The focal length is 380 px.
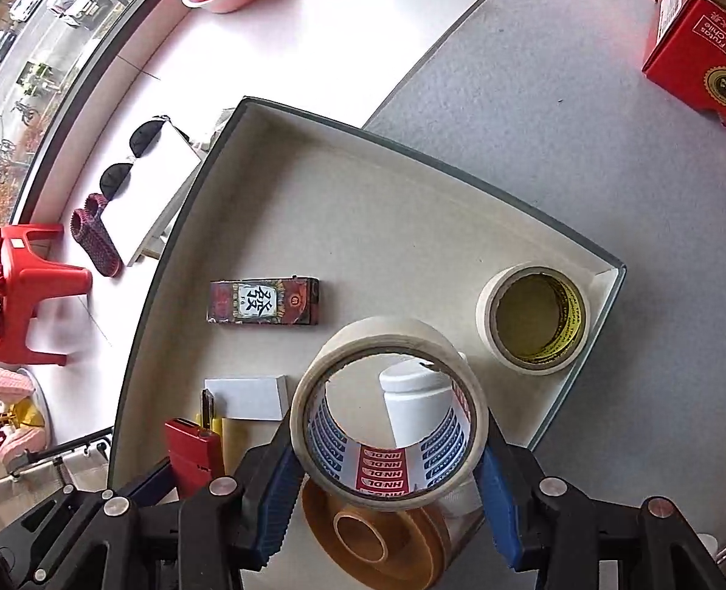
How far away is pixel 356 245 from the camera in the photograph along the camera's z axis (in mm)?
189

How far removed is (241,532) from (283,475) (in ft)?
0.070

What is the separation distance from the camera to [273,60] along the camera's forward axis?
32.26 inches

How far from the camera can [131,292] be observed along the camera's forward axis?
90.3cm

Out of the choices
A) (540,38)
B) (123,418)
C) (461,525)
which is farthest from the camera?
(123,418)

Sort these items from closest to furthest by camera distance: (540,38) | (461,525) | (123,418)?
(461,525) < (540,38) < (123,418)

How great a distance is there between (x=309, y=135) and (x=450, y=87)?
3.27 inches

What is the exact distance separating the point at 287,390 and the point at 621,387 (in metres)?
0.179

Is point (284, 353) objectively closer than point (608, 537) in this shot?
No

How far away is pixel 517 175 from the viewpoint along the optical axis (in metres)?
0.176

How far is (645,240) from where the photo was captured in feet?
0.517

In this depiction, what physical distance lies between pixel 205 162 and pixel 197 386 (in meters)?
0.130

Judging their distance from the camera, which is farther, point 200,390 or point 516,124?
point 200,390

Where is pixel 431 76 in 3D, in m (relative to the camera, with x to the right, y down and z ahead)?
(0.037, -0.127, 0.188)

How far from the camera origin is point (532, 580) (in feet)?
0.534

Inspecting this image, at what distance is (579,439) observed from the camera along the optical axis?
0.163 metres

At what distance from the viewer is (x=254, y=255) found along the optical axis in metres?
0.203

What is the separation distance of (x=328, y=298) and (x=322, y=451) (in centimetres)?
10.0

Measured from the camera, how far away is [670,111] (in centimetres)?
15.1

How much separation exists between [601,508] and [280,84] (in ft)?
3.190

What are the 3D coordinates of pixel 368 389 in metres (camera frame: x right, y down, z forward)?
(0.003, 0.047, 0.184)

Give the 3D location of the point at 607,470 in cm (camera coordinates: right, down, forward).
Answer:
(13.3, 9.5, 15.7)

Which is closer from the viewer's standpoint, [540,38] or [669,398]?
[669,398]
